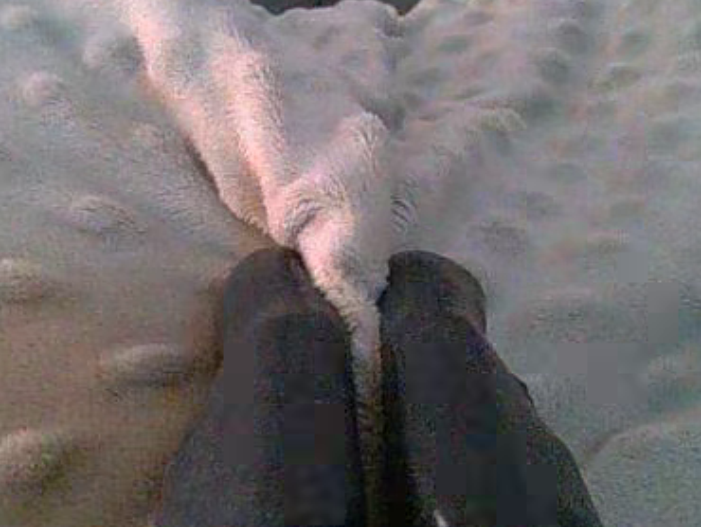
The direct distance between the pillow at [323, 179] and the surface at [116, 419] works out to 4.0cm.
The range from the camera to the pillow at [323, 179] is 10.0cm.
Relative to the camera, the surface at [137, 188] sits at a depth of 10.8cm.
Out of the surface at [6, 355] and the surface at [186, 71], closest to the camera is the surface at [6, 355].
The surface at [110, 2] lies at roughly 13.2cm from the camera.
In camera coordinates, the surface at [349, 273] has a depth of 8.8cm.
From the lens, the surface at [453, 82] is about 16.5cm away.
